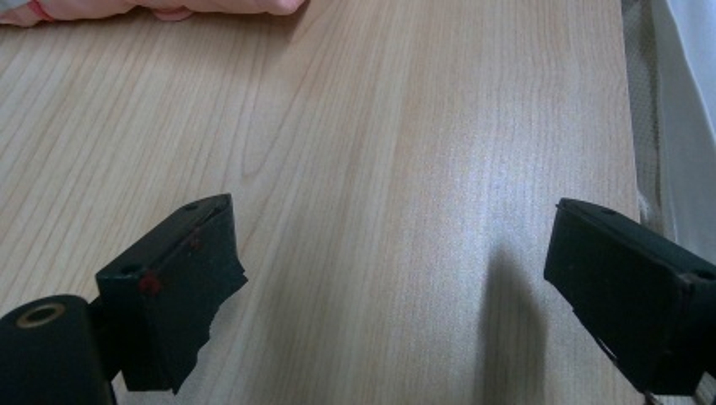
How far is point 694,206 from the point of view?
0.377ft

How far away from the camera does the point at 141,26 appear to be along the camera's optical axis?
0.489ft

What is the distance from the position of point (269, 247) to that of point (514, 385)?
80 mm

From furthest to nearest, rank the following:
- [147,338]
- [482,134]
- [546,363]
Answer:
[482,134] → [546,363] → [147,338]

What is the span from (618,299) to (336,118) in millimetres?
96

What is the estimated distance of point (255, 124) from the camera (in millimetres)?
130

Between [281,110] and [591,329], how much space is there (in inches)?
4.42

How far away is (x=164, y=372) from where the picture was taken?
67 mm

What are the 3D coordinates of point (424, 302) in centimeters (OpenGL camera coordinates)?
(1.9, -2.9, -10.6)

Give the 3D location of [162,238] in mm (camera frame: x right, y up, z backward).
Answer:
(-39, -7, -72)

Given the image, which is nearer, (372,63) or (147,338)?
(147,338)

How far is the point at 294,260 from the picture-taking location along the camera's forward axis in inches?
4.41

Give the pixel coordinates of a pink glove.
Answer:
[127, 7]

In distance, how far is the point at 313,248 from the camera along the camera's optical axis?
0.371 feet

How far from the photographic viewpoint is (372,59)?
139 millimetres

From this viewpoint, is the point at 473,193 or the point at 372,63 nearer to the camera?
the point at 473,193

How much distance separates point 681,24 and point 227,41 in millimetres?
176

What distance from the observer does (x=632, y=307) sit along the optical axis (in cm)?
6.7
